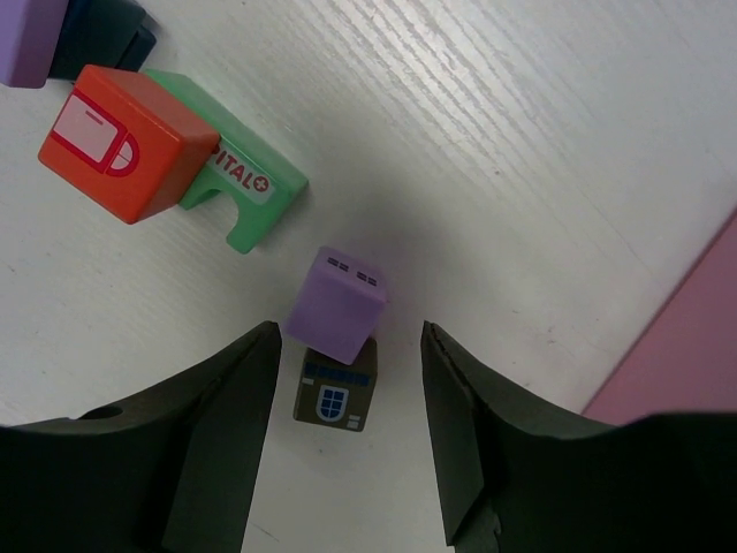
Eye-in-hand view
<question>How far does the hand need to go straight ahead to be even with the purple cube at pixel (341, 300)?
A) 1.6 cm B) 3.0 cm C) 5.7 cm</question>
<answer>A)</answer>
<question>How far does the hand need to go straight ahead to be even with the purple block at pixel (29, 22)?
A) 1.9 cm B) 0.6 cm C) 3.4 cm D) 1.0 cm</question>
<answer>C)</answer>
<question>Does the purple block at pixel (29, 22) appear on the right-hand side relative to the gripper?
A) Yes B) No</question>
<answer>B)</answer>
